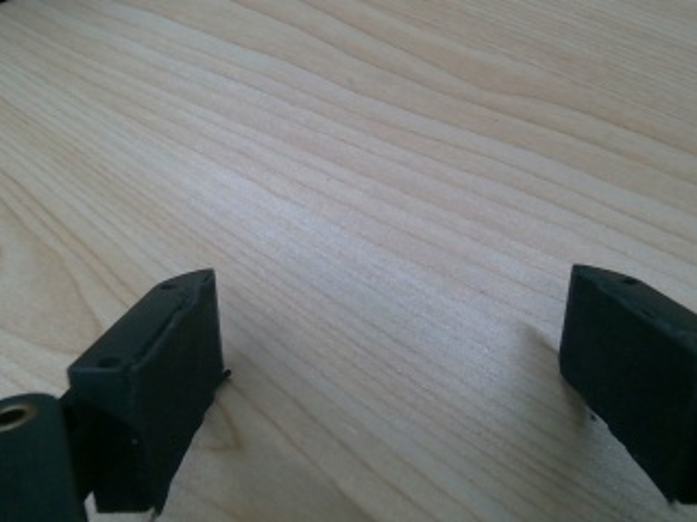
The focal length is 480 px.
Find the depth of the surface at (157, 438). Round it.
0.07 m
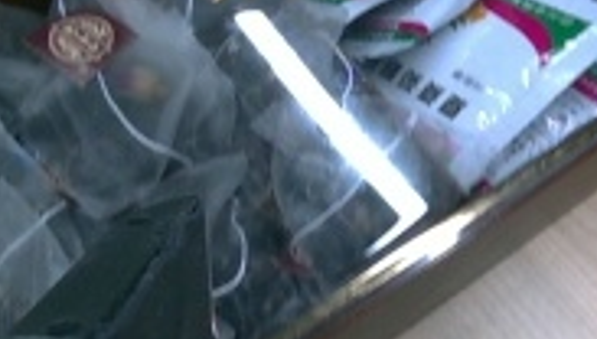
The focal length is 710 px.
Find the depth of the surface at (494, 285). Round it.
0.22 m
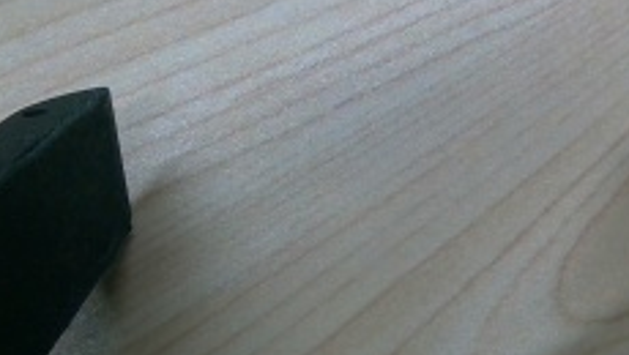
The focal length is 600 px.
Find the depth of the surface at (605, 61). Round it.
0.10 m
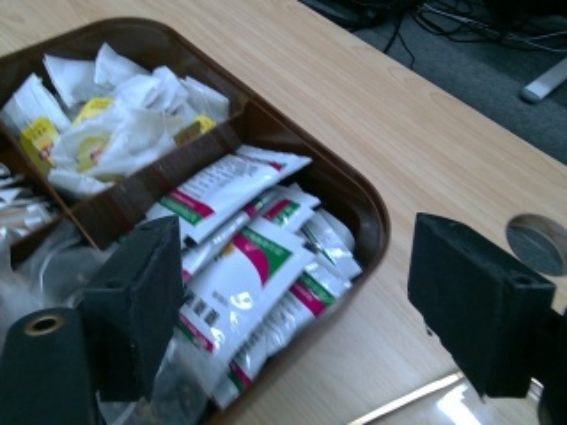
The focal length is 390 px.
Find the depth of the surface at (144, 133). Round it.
0.23 m
